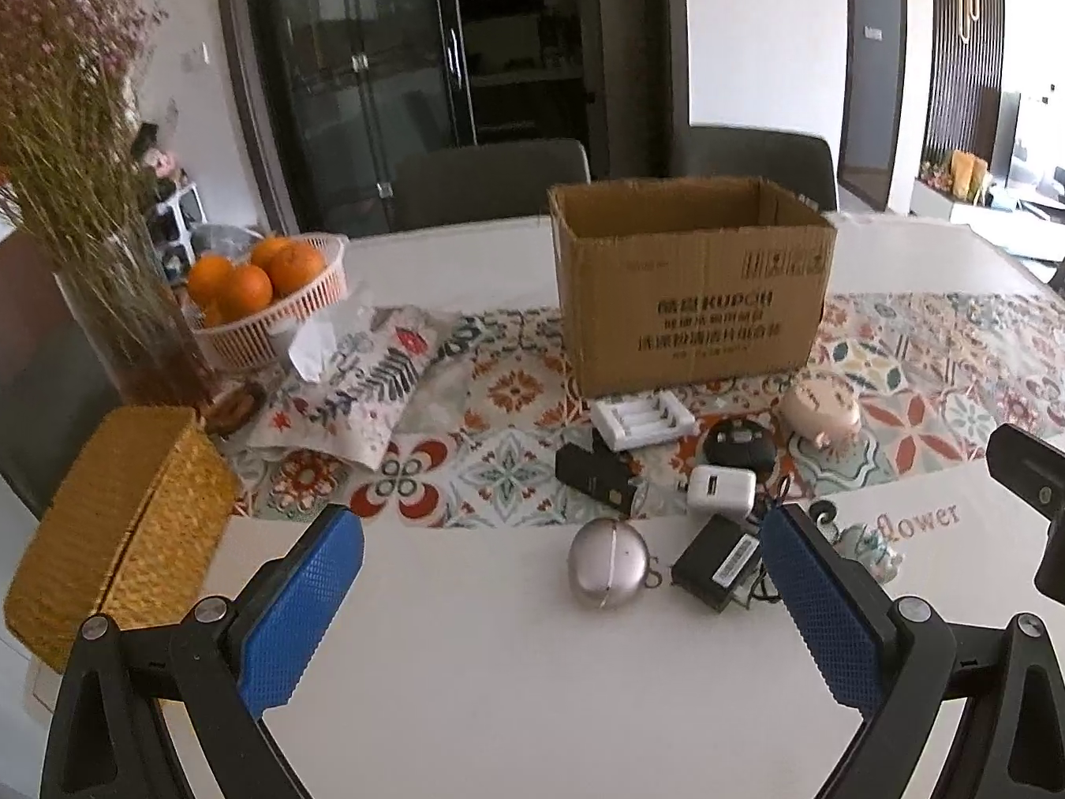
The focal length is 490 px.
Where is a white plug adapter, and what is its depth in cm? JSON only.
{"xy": [722, 491], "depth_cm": 29.4}
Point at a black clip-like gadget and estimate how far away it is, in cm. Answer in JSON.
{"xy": [596, 476], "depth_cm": 33.8}
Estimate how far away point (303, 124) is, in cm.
144.7
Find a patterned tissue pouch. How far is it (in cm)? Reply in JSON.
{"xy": [363, 379], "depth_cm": 39.1}
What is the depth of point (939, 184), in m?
1.963
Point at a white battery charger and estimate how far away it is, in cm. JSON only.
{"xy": [644, 420], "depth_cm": 39.0}
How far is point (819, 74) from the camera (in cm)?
126.5
